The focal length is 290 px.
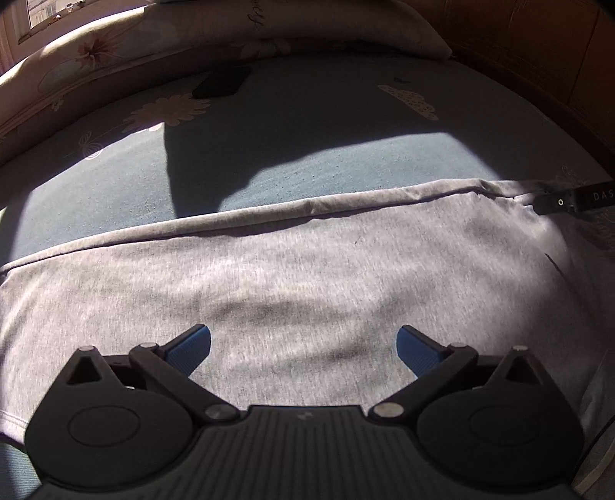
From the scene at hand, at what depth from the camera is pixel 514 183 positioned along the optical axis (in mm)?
267

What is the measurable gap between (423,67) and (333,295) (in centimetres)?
68.1

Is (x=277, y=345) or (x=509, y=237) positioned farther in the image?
(x=509, y=237)

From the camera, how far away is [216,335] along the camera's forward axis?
0.571 ft

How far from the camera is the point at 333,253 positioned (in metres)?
0.21

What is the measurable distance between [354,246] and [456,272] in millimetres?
84

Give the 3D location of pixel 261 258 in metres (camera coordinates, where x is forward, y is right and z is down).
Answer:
(0.209, -0.031, -0.001)

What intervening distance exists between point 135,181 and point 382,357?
286 mm

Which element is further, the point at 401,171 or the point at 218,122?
the point at 218,122

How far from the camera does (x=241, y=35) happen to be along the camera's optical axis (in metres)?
0.45

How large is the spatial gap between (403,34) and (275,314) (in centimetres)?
76.1

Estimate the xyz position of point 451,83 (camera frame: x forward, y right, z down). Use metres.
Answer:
(0.499, 0.336, -0.400)

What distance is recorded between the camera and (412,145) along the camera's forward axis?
1.006 ft

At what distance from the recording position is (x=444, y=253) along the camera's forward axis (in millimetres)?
214

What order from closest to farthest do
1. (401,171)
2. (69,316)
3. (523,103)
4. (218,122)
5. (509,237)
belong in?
(69,316) → (509,237) → (401,171) → (218,122) → (523,103)

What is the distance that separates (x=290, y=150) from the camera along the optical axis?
0.956 ft

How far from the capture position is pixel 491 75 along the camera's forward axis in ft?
1.97

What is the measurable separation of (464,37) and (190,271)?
1.03 meters

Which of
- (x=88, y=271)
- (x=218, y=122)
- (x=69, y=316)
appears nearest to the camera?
(x=69, y=316)

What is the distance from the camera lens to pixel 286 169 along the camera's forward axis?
270 millimetres

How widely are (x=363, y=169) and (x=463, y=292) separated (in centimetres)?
15.2

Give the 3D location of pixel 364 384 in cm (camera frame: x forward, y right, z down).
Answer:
(15.9, 3.6, 7.5)
